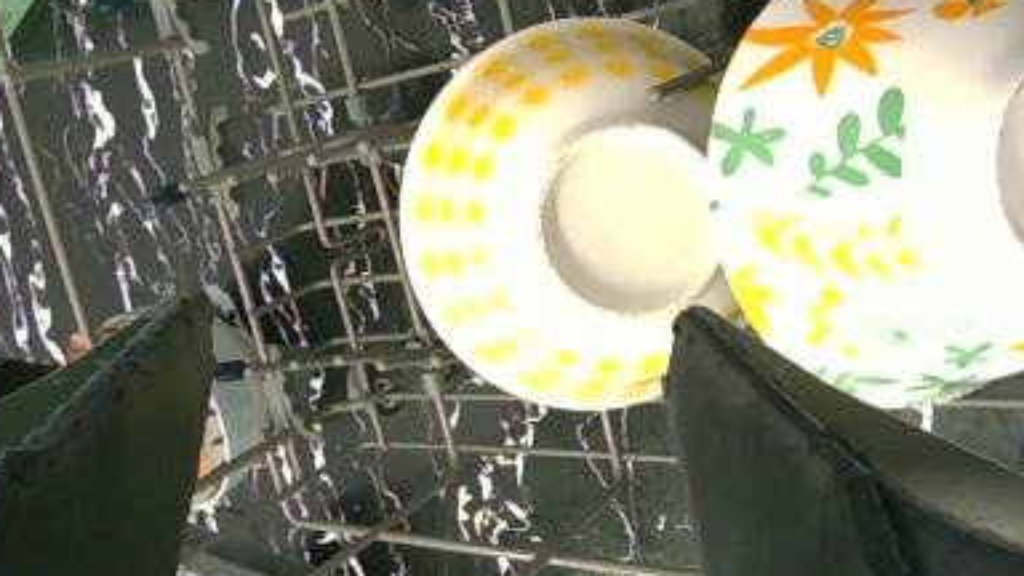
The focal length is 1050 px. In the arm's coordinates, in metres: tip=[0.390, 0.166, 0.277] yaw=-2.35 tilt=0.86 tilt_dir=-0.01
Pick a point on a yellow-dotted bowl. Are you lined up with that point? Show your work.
Yellow-dotted bowl: at (558, 246)
Where the gripper would land if lowered straight down: (769, 151)
Gap right in the picture ≈ -0.053 m
Gap up in the picture ≈ -0.033 m
Picture right, in the arm's axes = (cos(yaw), sin(yaw)) = (cos(-2.35), sin(-2.35)) = (-0.703, -0.711)
Picture up, in the arm's axes = (-sin(yaw), cos(yaw)) = (0.711, -0.703)
Move = gap right · picture right + gap up · picture up = -0.053 · (-0.703, -0.711) + (-0.033) · (0.711, -0.703) = (0.014, 0.061) m
Target = tip + move = (0.390, 0.166) + (0.014, 0.061) = (0.404, 0.227) m
Length of the move = √(0.014² + 0.061²) = 0.063 m
Lined up (within 0.02 m)? 0.063 ≥ 0.02, so no
